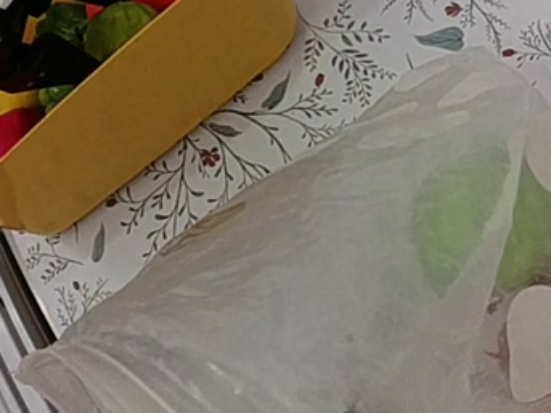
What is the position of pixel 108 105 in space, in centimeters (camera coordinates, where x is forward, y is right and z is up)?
(31.5, -10.1, 5.8)

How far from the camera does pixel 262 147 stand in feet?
1.219

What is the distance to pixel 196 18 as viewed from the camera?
29.6 centimetres

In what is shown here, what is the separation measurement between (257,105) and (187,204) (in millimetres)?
86

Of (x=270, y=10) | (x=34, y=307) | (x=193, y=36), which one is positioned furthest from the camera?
(x=34, y=307)

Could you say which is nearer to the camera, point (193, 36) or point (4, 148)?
point (193, 36)

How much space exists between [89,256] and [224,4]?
0.720 feet

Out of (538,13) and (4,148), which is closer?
(538,13)

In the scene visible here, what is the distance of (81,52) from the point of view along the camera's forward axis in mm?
352

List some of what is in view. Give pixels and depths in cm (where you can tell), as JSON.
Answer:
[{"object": "zip-top bag", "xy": [325, 317]}, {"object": "yellow basket", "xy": [146, 89], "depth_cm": 32.1}]

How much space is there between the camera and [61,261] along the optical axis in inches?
16.45

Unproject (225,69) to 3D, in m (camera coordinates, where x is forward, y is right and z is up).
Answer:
(0.352, -0.034, 0.089)

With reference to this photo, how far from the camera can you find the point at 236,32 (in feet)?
1.077

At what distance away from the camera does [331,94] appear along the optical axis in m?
0.361

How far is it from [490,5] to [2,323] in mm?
460

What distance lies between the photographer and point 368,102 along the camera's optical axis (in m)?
0.349

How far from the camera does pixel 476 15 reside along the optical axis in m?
0.335

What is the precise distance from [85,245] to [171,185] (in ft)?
0.288
